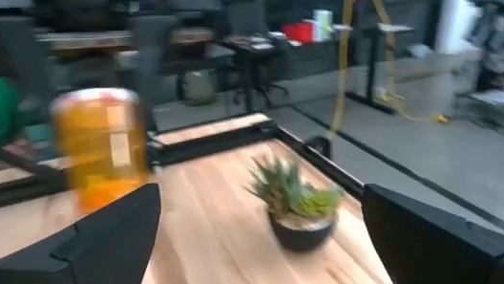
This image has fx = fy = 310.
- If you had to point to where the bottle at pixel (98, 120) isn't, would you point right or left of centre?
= right
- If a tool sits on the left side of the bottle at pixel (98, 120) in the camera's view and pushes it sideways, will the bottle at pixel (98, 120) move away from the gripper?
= no
